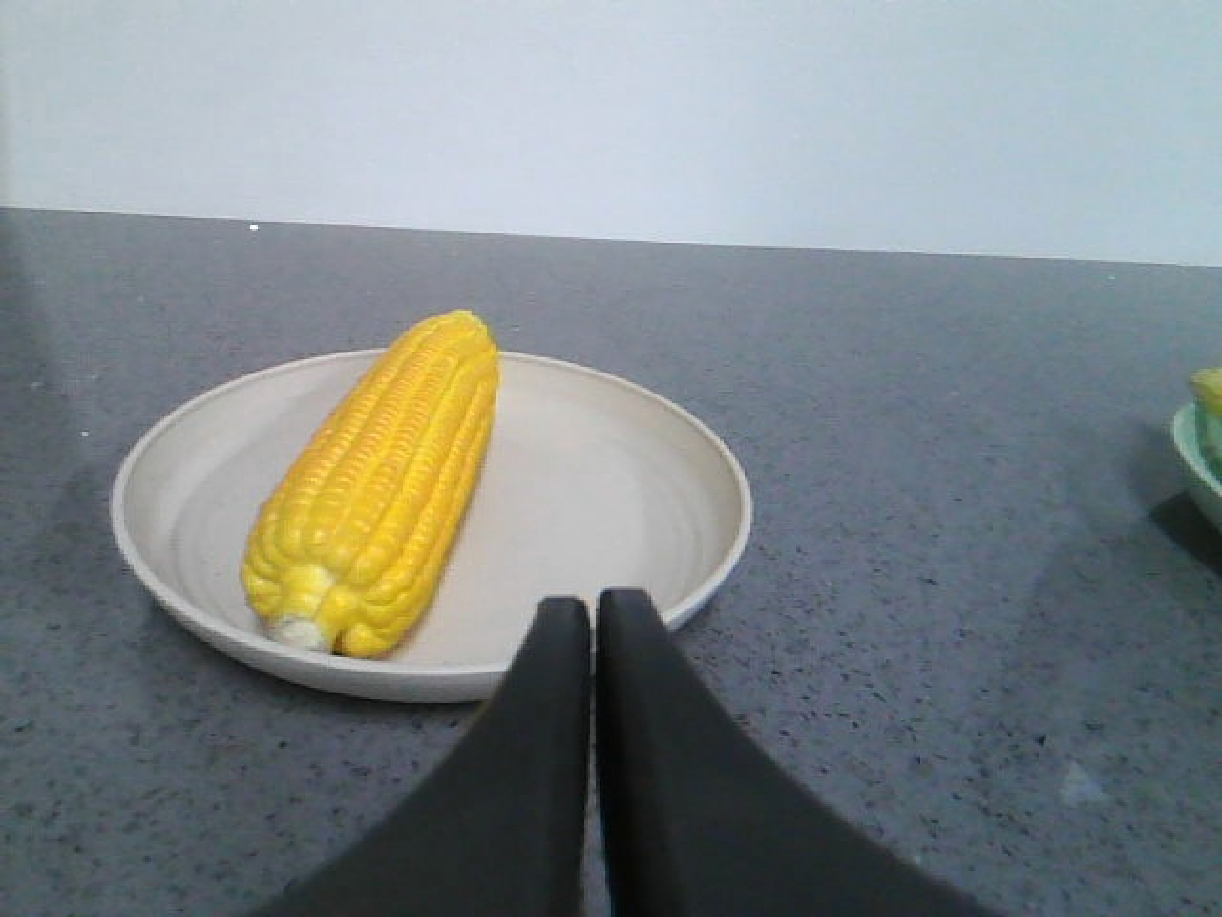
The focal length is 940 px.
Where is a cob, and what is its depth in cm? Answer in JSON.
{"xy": [350, 543], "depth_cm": 23.1}
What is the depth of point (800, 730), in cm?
24.6
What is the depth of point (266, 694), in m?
0.238
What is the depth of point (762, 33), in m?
0.620
